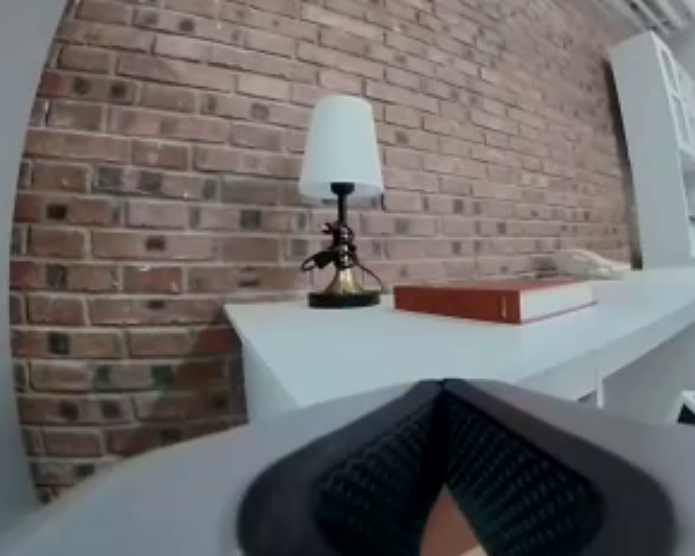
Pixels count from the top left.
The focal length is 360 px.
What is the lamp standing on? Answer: A white desk or counter
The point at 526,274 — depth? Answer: about 1.089 m
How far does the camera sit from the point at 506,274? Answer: about 1.051 m
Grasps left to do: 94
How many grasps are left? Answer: 94 grasps
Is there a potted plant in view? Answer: No, there is no potted plant in view.
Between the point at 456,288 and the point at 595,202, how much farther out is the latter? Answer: about 0.850 m
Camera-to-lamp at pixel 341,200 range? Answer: about 0.661 m
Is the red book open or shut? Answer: The red book is shut.
